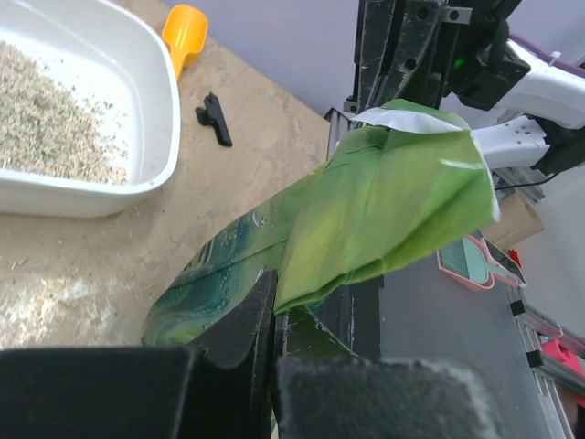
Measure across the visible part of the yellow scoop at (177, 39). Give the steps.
True size ~ 5.7 cm
Edge pixels: (162, 34), (201, 49)
Size in the image = sqrt((201 - 162)**2 + (49 - 34)**2) = 42 px
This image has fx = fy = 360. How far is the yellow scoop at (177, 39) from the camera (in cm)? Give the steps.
Depth = focal length * true size / size in the image = 360 * 5.7 / 42 = 48.9 cm
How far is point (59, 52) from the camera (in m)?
0.417
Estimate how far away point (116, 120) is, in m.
0.418
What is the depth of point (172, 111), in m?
0.372
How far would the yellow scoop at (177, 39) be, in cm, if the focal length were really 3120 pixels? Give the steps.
Depth = focal length * true size / size in the image = 3120 * 5.7 / 42 = 423.4 cm
